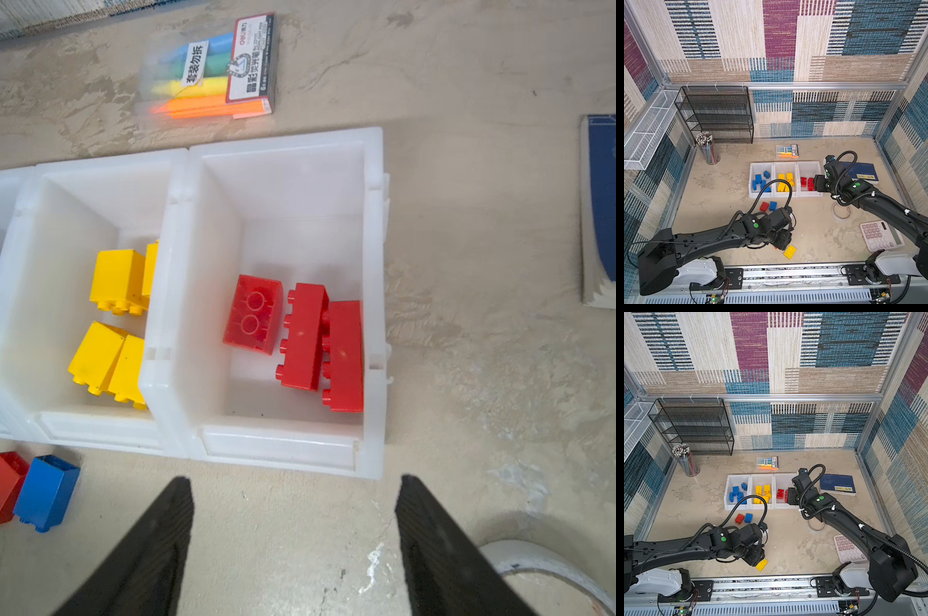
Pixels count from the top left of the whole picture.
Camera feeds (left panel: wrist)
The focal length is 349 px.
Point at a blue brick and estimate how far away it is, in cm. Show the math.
Location: (47, 492)
Opposite edges: (22, 484), (69, 502)
Span in pixels = √((69 − 22)² + (502 − 484)²) = 50 px
Physical span ≈ 3.7 cm
Distance from the camera = focal length × physical span / span in pixels = 349 × 3.7 / 50 = 25.8 cm
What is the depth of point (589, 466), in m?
0.202
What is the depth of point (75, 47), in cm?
40.7
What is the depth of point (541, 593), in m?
0.192
